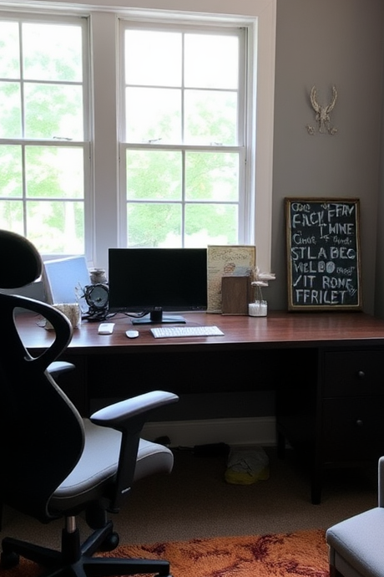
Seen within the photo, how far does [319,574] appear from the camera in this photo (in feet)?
7.65

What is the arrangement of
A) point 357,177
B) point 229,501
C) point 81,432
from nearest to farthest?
1. point 81,432
2. point 229,501
3. point 357,177

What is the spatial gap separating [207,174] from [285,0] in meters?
0.98

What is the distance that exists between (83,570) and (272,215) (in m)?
1.99

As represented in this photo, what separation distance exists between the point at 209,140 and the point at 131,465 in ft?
6.49

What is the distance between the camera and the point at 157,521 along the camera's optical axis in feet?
8.98

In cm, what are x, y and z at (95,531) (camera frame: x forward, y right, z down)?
(243, -36, 91)

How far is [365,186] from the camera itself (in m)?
3.46

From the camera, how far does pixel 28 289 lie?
9.70 feet

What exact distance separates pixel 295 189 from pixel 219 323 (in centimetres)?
88

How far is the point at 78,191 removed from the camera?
10.9 ft

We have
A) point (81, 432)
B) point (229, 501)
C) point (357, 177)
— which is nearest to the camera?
point (81, 432)

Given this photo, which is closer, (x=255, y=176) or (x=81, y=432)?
(x=81, y=432)

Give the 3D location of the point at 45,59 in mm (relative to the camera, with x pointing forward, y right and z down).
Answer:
(3210, -739, -1158)

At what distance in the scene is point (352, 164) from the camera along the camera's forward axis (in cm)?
343

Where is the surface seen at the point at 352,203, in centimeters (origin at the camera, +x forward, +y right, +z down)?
(345, 88, -47)

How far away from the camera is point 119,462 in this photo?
6.37 ft

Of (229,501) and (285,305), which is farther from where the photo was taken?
(285,305)

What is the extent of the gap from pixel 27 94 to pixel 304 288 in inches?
68.8

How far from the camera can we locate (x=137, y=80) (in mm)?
3309

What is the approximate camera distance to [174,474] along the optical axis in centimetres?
319

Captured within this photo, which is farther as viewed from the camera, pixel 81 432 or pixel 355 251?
pixel 355 251

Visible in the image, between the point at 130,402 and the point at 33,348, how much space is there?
718mm
